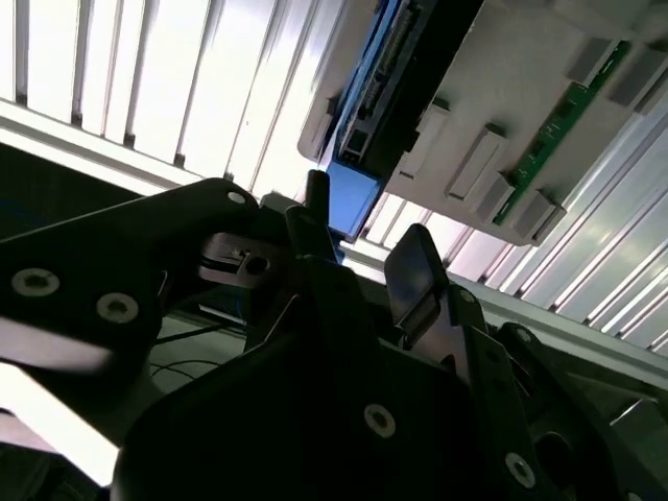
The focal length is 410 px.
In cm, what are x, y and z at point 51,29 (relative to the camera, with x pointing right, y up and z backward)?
(-19.0, 14.8, -27.6)

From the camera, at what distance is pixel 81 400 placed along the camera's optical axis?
0.210ft

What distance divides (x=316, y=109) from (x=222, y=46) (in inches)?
2.96

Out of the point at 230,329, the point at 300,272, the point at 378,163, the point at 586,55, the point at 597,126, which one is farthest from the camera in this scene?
the point at 230,329

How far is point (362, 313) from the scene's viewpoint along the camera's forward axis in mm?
85

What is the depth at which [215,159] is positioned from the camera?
12.68 inches

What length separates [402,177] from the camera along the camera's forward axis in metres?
0.30

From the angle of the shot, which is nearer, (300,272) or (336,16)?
(300,272)

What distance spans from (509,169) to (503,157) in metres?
0.01

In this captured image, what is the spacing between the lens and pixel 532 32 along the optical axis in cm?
26.0

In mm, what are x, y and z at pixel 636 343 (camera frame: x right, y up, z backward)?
(299, -94, -403)

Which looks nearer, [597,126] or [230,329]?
[597,126]

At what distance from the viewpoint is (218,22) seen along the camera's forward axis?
0.27m

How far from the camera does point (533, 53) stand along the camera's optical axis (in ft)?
0.88

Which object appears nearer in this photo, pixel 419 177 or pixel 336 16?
pixel 336 16

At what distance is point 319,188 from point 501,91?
20.7 centimetres

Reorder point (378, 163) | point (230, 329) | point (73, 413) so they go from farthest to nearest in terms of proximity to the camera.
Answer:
point (230, 329) > point (378, 163) > point (73, 413)

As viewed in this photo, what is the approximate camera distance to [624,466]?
8.3 centimetres

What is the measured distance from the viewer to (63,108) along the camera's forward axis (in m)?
0.30

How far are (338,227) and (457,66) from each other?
17.3 cm

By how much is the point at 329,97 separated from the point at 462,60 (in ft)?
0.30

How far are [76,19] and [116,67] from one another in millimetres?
35

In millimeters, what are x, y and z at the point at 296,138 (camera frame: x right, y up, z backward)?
(-27, 83, -310)
